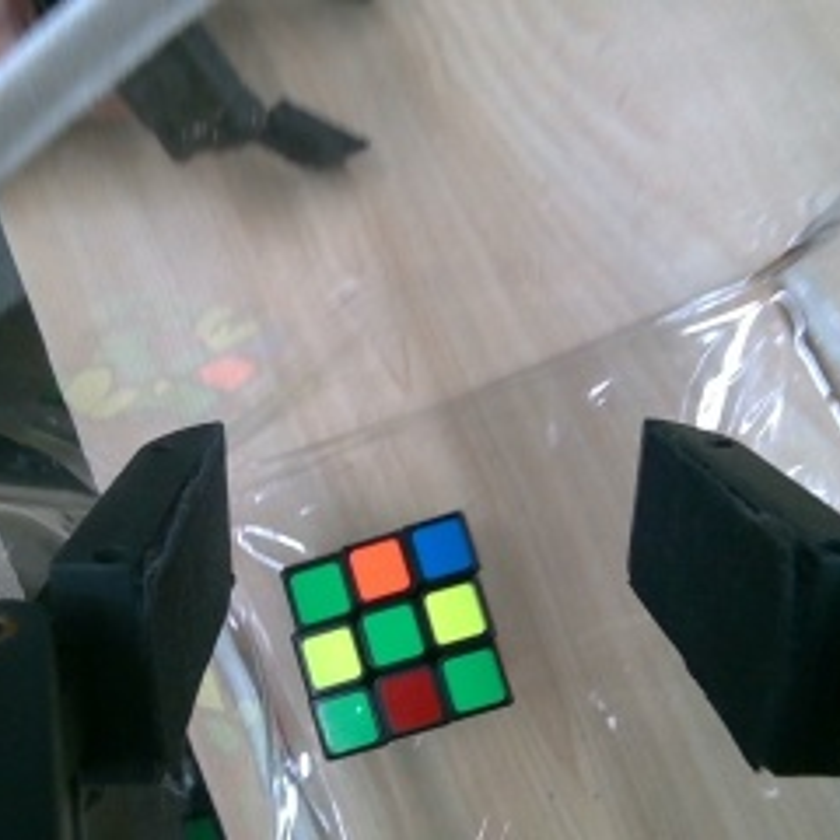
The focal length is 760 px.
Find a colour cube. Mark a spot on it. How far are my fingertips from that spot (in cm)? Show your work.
Where the fingertips would meet: at (426, 463), depth: about 11.2 cm
Colour cube: at (397, 642), depth: about 21.6 cm
Forward = object depth - fingertip depth = 21.6 - 11.2 = 10.4 cm
Right of the fingertips: about 0.0 cm
Down from the fingertips: about 5.7 cm
Straight-line distance = sqrt(forward^2 + right^2 + down^2) = sqrt(10.4^2 + 0.0^2 + 5.7^2) = 11.9 cm
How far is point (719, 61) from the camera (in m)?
0.295
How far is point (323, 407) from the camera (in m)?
0.292
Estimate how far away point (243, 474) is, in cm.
29.1
